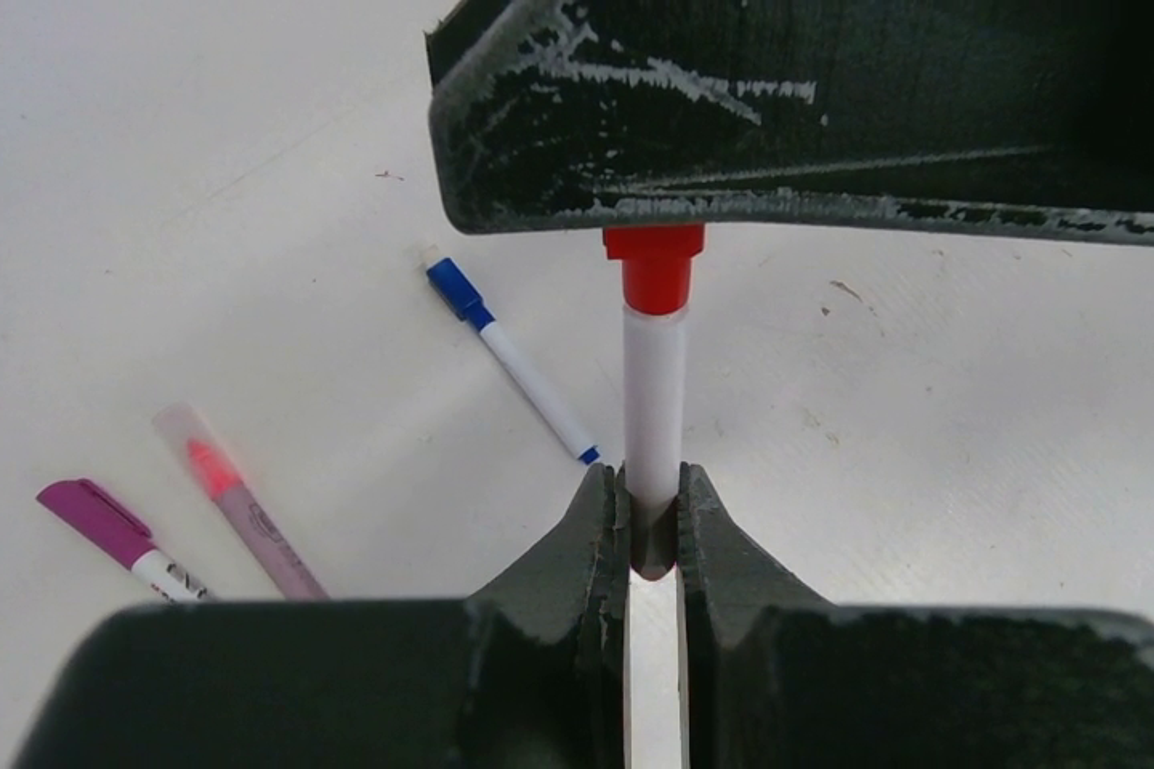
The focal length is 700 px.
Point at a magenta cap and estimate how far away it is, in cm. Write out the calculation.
Location: (79, 500)
Opposite edges: (55, 483), (145, 552)
Size in the image = √((145 − 55)² + (552 − 483)²) = 113 px
Physical size ≈ 4.0 cm
Distance from the camera = focal length × physical size ÷ size in the image = 700 × 4.0 ÷ 113 = 24.8 cm
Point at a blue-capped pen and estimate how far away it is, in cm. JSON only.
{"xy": [451, 284], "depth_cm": 28.5}
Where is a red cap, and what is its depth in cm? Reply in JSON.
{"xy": [654, 249], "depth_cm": 8.8}
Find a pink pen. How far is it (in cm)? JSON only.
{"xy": [188, 436], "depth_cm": 26.2}
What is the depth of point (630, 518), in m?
0.107
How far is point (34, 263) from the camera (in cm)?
27.0
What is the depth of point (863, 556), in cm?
29.8
